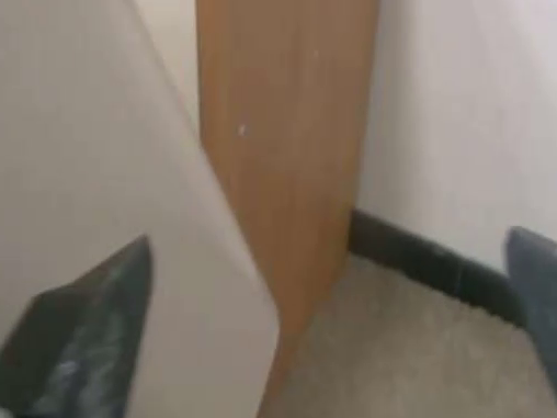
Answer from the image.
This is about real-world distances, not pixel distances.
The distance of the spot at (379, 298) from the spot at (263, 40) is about 15.6 in.
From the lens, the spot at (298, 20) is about 17.7 in away.
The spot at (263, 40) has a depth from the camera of 15.9 in.
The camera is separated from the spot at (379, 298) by 28.4 in.
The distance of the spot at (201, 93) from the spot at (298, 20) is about 4.8 in.
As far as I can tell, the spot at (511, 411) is 24.6 in from the camera.
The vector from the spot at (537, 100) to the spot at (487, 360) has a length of 9.9 in.
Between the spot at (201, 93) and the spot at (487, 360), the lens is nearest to the spot at (201, 93).
